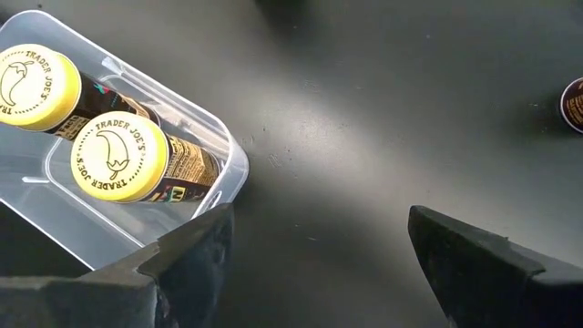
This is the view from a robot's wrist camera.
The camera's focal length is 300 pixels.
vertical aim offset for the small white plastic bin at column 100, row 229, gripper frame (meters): down by 0.086
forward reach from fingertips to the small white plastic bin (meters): 0.125
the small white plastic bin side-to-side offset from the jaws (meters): left by 0.181
